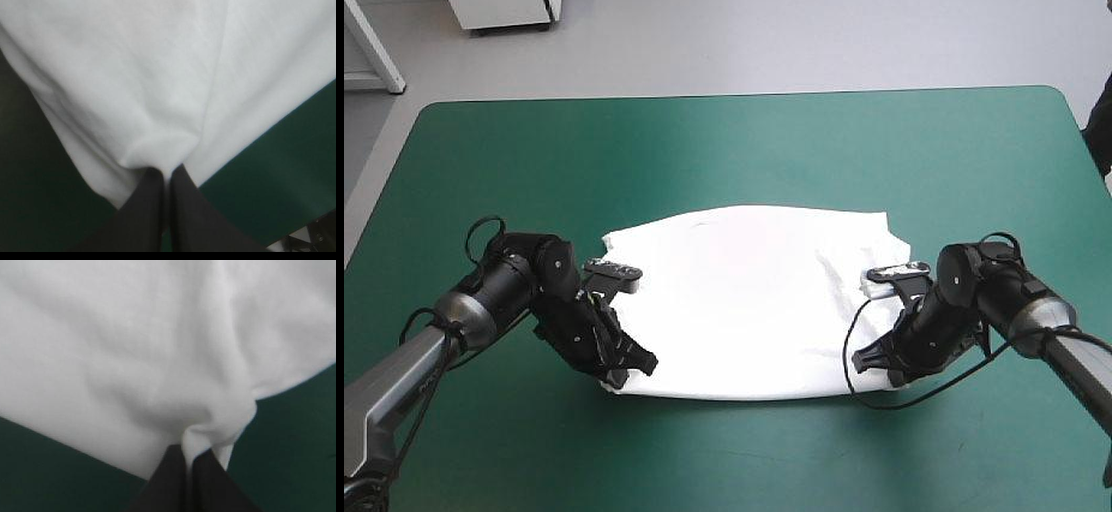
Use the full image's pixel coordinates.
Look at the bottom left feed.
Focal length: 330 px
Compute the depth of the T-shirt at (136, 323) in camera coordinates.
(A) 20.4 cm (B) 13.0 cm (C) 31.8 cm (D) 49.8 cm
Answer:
(B)
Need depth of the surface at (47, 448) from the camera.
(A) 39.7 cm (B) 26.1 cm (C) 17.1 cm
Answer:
(C)
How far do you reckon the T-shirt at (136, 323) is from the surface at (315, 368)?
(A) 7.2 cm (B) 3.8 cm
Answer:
(A)
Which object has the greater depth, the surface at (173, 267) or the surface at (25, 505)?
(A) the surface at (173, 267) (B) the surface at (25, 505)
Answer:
(B)
